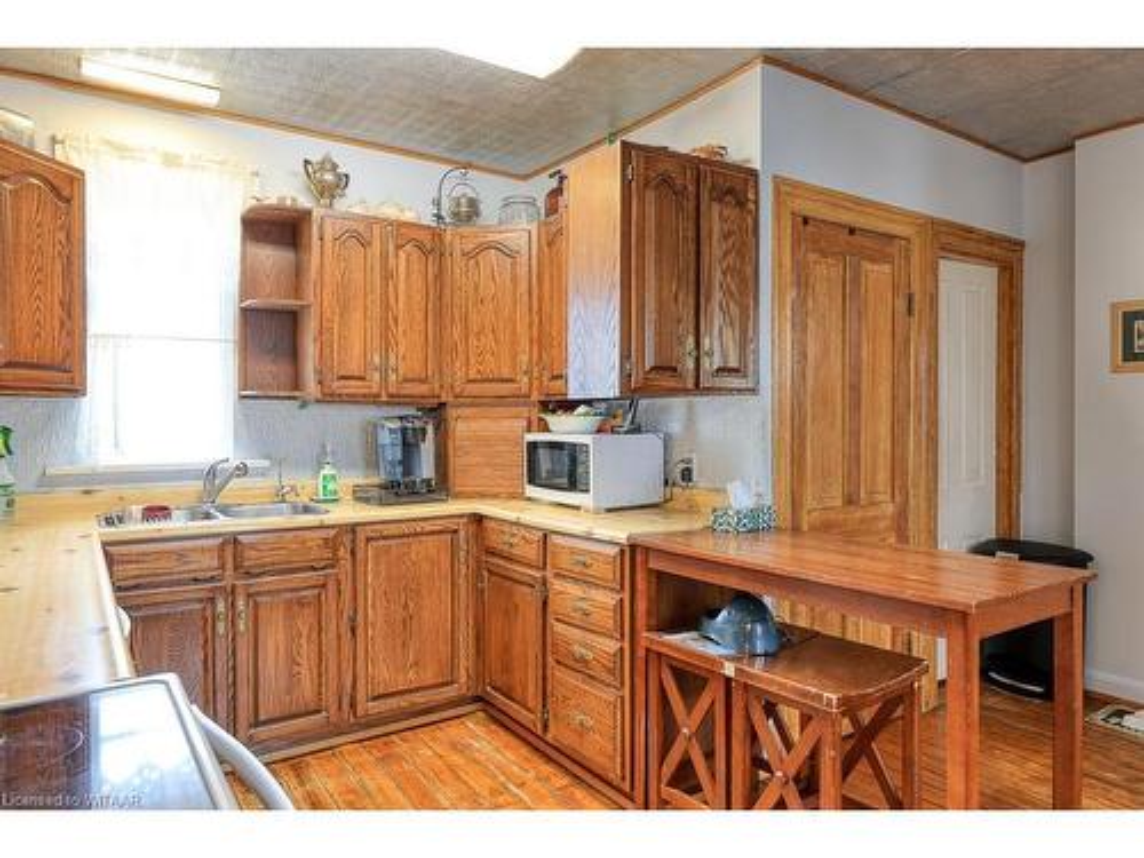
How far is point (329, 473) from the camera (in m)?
3.373
